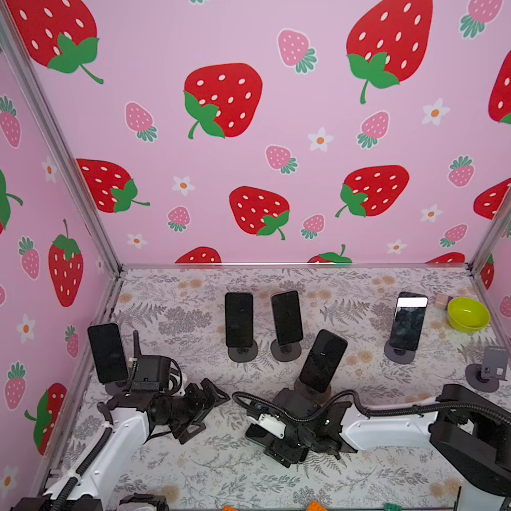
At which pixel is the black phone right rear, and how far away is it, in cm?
(410, 311), 96.2 cm
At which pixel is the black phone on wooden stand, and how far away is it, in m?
(318, 367), 1.022 m
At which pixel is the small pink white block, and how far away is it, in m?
(441, 300), 1.120 m
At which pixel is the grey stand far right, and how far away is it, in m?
(494, 367), 0.926 m
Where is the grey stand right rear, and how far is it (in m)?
(400, 356), 1.022 m
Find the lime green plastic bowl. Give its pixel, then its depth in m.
(467, 314), 1.104 m
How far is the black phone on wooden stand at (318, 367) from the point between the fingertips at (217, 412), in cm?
30.9
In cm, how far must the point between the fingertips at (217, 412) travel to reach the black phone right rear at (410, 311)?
53.5
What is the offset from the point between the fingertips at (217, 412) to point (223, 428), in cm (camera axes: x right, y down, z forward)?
0.9, 5.2, 4.8
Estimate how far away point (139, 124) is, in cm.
92.0
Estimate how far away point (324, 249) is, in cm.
122.3
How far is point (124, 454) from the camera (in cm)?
53.5
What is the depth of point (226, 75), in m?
0.843
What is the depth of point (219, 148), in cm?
96.1
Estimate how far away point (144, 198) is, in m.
1.084
